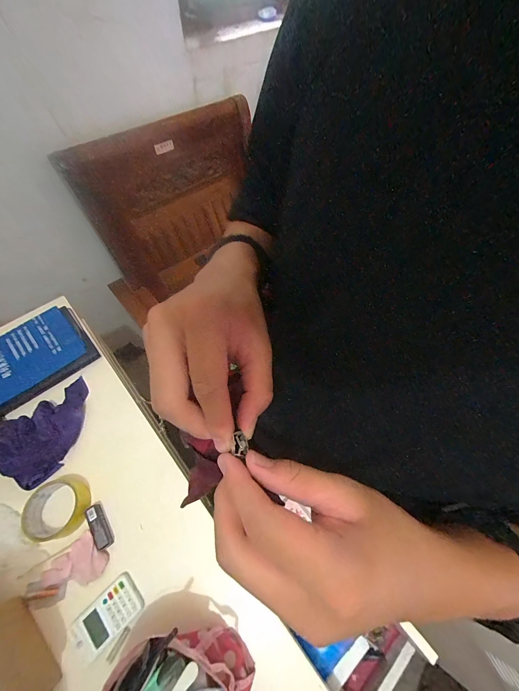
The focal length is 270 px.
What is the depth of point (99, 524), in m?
0.430
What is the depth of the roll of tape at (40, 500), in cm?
44.5
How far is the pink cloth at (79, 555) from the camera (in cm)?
41.4
